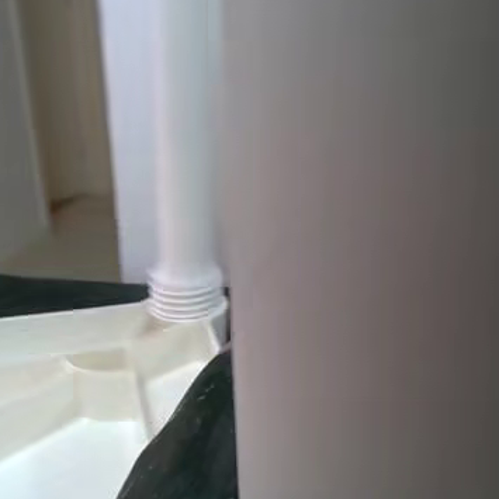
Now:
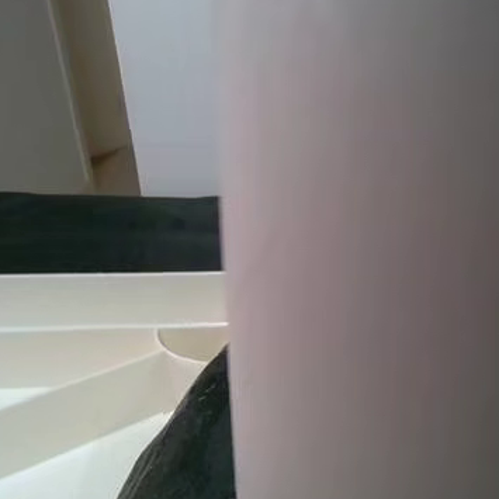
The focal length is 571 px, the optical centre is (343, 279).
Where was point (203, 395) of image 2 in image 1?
on the gripper
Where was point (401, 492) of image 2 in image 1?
out of view
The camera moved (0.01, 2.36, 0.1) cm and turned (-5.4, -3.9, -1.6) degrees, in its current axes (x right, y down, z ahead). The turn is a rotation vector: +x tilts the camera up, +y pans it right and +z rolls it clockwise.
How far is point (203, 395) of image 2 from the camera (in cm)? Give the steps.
Same point in image 1: it moves with the camera, so can't triangulate
Depth ≈ 8.8 cm
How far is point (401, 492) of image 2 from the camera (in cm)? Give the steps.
Same point in image 1: out of view, so can't triangulate
Depth ≈ 6.5 cm
